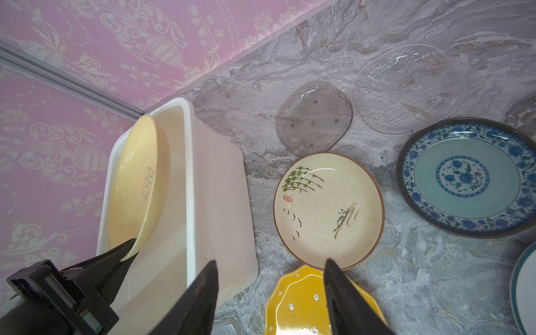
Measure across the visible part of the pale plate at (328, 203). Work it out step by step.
Physical size ≈ 17.7 cm
Edges: (273, 210), (383, 211)
Size in pixels = √((383 - 273)² + (211 - 210)²) = 110 px
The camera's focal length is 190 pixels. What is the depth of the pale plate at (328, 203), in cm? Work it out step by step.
Distance = focal length · physical size / size in pixels = 190 · 17.7 / 110 = 30.6 cm
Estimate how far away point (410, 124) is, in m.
0.31
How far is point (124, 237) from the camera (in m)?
0.30
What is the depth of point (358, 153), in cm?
33.6
